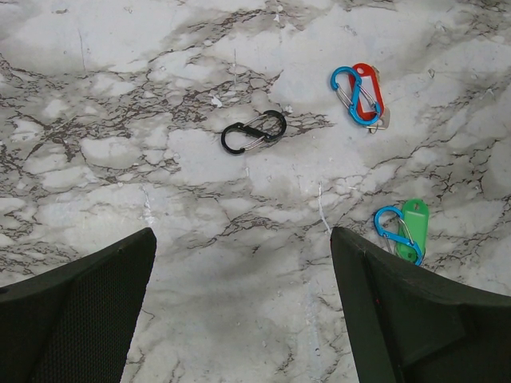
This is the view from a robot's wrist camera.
Were the black clip swapped with the red tag at column 366, row 71, would the black clip move toward the left side of the frame?
Answer:
No.
If the red tag at column 366, row 71 is handed over to where the black clip sits, which way does it travel in the image, right or left?
Answer:
Left.
If you crop this photo from the bottom edge upward, is the black clip the last of the two to be cut away, compared with the red tag at column 366, row 71?
Answer:
No.
Would the red tag at column 366, row 71 have a smaller row number than the black clip in an image array where row 0 is the top?
Answer:
Yes.
